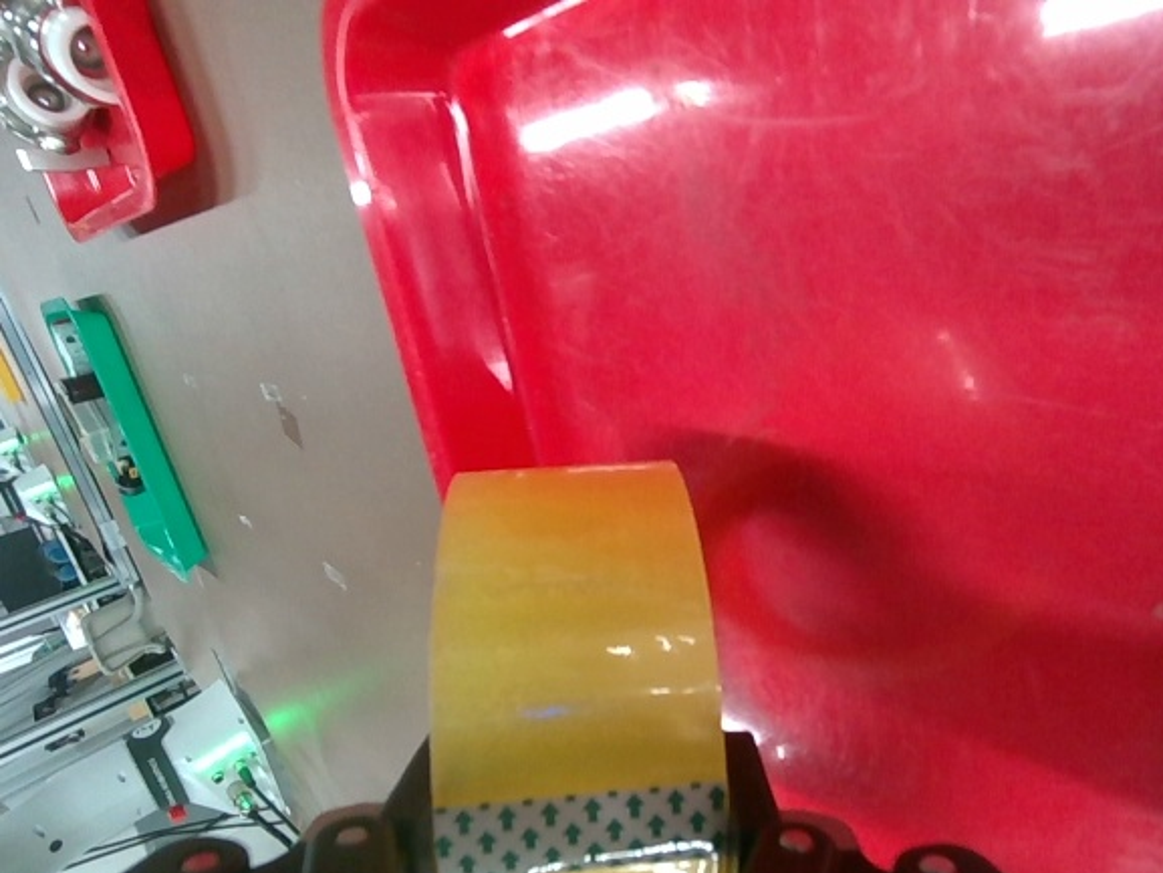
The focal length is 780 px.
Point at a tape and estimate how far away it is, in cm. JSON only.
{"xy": [575, 648], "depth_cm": 12.4}
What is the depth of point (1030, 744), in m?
0.170
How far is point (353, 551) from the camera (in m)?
0.480
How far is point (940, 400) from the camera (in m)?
0.156
